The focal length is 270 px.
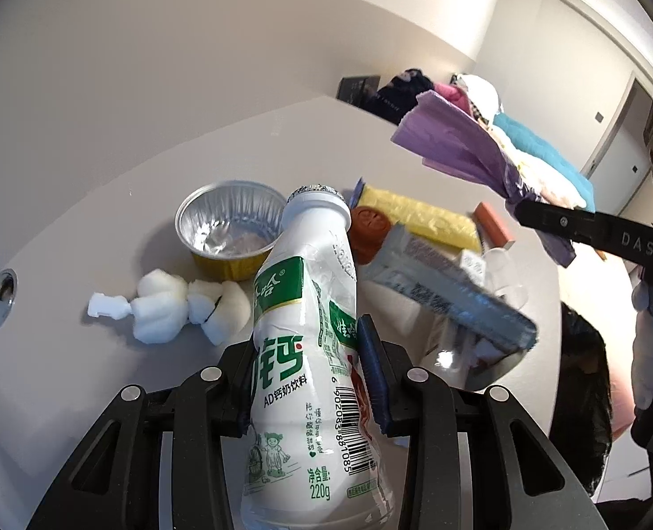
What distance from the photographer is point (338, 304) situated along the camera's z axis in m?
0.106

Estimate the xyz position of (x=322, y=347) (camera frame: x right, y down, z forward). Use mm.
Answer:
(-1, 28, 89)

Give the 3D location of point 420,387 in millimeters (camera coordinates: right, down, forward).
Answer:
(28, 36, 72)

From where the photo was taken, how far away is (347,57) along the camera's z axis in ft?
1.406

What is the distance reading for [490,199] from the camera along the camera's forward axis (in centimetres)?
35.3

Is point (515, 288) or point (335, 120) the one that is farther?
point (335, 120)

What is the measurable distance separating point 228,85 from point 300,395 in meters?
0.358

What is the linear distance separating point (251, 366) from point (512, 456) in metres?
0.087

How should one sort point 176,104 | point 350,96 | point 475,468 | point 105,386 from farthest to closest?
point 350,96, point 176,104, point 105,386, point 475,468

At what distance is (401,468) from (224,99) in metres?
0.418

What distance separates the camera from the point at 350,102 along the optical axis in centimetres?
54.5

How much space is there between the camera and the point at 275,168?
0.279 meters

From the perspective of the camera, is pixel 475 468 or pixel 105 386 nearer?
pixel 475 468

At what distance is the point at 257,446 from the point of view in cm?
6.6

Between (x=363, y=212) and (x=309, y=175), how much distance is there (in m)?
0.098

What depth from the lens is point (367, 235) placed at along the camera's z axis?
211 mm

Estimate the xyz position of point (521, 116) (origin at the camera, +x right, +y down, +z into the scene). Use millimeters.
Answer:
(1962, -1462, 1902)

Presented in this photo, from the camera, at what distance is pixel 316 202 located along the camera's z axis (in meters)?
0.135

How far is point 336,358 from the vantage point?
0.089m

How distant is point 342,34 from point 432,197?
1.163 ft

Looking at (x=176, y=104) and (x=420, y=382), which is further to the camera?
(x=176, y=104)

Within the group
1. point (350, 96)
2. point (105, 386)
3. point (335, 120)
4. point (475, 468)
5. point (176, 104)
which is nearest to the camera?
point (475, 468)

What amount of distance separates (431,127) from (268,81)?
0.944 ft
